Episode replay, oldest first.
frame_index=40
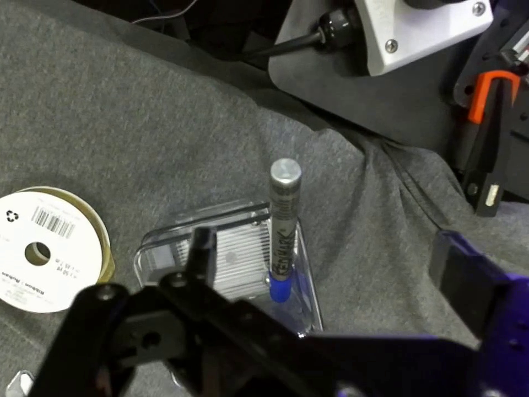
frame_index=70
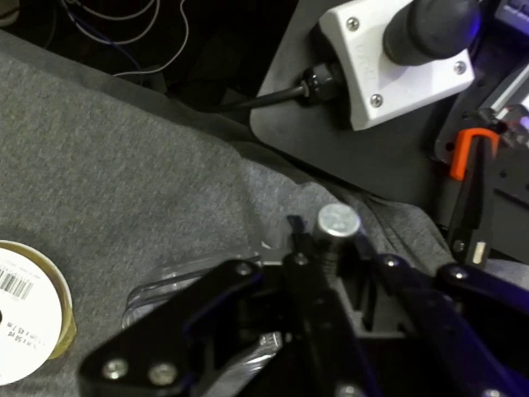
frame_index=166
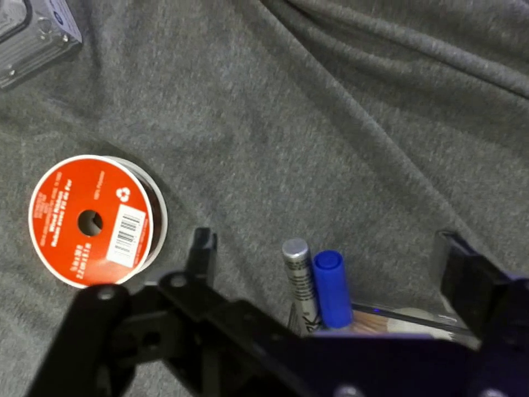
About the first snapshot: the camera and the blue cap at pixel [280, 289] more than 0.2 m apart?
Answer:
Yes
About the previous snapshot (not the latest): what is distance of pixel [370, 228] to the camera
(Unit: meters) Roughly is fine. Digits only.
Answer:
0.32
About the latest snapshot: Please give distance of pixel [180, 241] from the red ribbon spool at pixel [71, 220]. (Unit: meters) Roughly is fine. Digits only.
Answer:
0.08
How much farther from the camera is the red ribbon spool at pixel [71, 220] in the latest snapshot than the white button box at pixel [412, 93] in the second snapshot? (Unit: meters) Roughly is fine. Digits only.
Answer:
0.05
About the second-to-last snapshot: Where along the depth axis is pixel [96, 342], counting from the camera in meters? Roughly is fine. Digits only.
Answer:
0.31
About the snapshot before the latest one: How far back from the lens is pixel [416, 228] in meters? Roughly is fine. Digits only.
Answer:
0.31
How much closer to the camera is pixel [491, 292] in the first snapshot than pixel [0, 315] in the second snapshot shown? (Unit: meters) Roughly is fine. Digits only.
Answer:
0.15
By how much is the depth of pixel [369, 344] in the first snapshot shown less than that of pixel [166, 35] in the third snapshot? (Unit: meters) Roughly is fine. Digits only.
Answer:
0.21
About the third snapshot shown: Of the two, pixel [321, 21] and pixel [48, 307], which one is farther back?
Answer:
pixel [48, 307]
